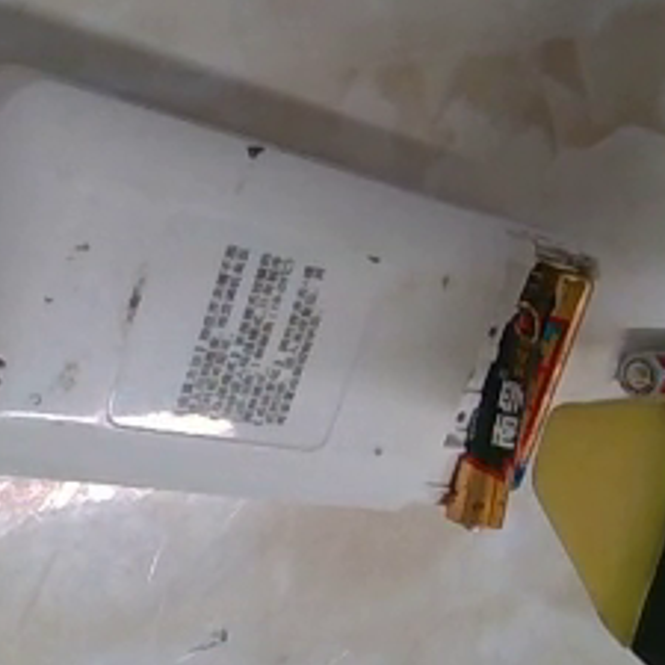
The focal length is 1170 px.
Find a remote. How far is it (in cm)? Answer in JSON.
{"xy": [184, 317], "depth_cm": 16.1}
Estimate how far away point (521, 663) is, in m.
0.259
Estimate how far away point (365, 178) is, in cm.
17.7
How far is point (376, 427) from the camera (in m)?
0.187
